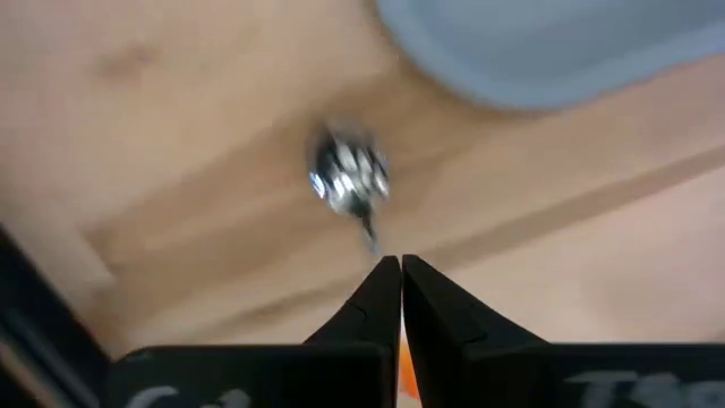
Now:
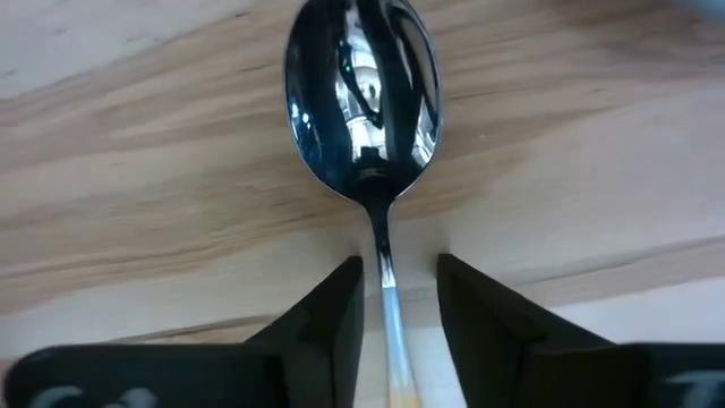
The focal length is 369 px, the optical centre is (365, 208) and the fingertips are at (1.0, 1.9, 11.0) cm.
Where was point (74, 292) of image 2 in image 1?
[194, 295]
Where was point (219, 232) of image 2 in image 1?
[275, 246]
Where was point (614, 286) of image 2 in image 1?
[503, 243]
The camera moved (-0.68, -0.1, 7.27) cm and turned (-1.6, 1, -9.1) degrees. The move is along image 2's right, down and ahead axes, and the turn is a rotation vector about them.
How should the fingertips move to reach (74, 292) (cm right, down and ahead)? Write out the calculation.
Same point in image 1: (194, 295)
Lens distortion: small
Corrected for the turn = (194, 295) rotated by (1.6, -1, 9.1) degrees = (176, 256)
Shift in x = 176 − 74 = 102 px
Pixels from centre = 176 − 365 = -189 px
Depth = (focal length × move right − pixels from centre × move ahead) ÷ shift = (369 × (-0.68) − (-189) × 7.27) ÷ 102 = (-250.92 − (-1374.03)) ÷ 102 = 1123.11 ÷ 102 = 11.0 cm
Right of the camera ≈ -8.8 cm
Down from the camera ≈ 2.6 cm
Offset = (right, down, depth) − fingertips = (-8.8, 2.6, 11.0) − (1.0, 1.9, 11.0) = (-9.8, 0.7, 0.0) cm
Would closing now pinch that exact spot? no
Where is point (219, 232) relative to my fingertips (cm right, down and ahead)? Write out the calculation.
Same point in image 1: (275, 246)
Lens distortion: small
Corrected for the turn = (275, 246) rotated by (1.6, -1, 9.1) degrees = (264, 221)
Shift in x = 264 − 219 = 45 px
Pixels from centre = 264 − 365 = -101 px
Depth = (focal length × move right − pixels from centre × move ahead) ÷ shift = (369 × (-0.68) − (-101) × 7.27) ÷ 45 = (-250.92 − (-734.27)) ÷ 45 = 483.35 ÷ 45 = 10.7 cm
Right of the camera = (x − centre x) × depth ÷ focal length = (219 − 365) × 10.7 ÷ 369 = -4.2 cm
Down from the camera = (y − centre y) × depth ÷ focal length = (232 − 208) × 10.7 ÷ 369 = 0.7 cm
Offset = (right, down, depth) − fingertips = (-4.2, 0.7, 10.7) − (1.0, 1.9, 11.0) = (-5.2, -1.2, -0.3) cm
Would closing now pinch that exact spot? no
